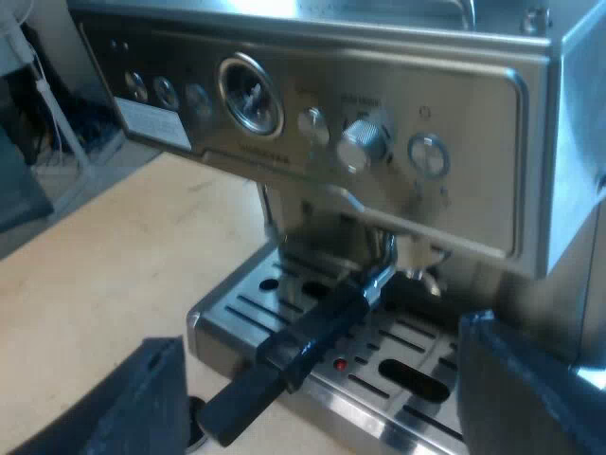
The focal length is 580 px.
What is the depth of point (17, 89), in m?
2.41
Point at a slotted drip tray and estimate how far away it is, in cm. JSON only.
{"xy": [379, 365], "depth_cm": 44.2}
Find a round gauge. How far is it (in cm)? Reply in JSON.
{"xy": [251, 94], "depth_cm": 29.2}
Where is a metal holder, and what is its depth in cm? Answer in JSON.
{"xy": [376, 282], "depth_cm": 35.9}
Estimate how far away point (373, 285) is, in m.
0.36
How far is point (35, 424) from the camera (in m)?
0.53
